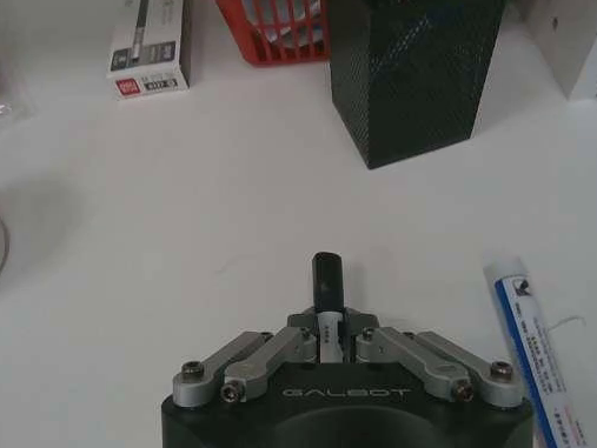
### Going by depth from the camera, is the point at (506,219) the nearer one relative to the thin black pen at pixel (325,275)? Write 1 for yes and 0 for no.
0

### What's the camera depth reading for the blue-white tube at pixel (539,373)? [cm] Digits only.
20.1

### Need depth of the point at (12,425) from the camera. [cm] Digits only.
23.1

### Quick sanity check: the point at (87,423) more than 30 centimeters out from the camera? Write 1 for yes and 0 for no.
0

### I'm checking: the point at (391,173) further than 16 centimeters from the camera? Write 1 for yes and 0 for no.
1

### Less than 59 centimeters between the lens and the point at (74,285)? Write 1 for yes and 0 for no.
1

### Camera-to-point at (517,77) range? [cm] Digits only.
32.4

